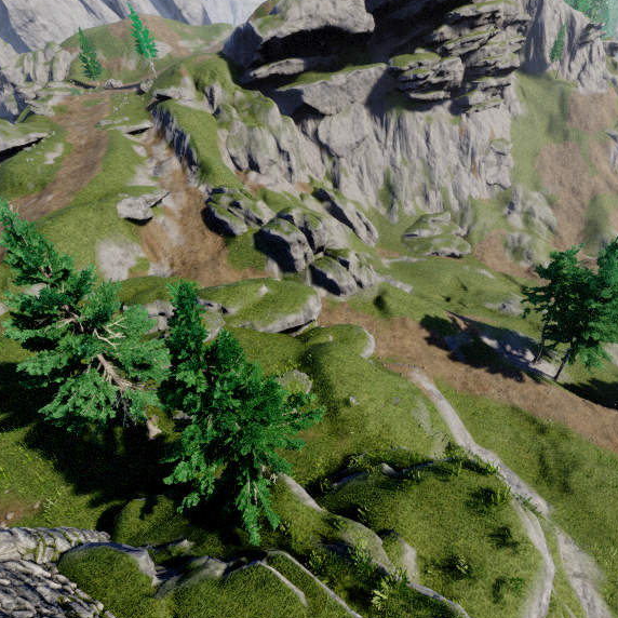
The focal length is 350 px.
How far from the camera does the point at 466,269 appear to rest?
5578cm

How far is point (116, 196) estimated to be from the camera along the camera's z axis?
39.4 m

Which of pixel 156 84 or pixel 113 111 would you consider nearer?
pixel 113 111

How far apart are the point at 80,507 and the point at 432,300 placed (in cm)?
4084

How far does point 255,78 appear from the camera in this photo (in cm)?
6044

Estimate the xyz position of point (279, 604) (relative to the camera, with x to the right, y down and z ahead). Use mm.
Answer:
(-698, 7003, 8313)

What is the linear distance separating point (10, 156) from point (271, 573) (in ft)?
221

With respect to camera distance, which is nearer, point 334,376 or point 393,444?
point 393,444

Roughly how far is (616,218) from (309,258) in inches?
2501

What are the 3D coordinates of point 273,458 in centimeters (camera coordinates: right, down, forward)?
(-104, 446, 1038)

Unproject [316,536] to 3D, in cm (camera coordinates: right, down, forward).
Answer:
(23, 730, 1122)

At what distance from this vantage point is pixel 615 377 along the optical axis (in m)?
33.8

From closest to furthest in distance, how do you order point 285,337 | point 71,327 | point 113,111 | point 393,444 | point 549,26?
point 71,327, point 393,444, point 285,337, point 113,111, point 549,26

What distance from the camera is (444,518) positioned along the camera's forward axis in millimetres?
12296

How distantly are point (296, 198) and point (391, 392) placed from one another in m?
43.3

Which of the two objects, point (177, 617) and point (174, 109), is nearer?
point (177, 617)

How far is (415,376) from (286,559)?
18.0 metres

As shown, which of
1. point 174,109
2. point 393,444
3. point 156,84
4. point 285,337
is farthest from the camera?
point 156,84

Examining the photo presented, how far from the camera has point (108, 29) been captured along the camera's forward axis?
75.7 metres

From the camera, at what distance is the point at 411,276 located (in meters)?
53.4

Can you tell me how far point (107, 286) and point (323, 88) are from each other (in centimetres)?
5874

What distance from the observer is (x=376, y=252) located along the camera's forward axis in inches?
2364

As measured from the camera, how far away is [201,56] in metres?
63.2
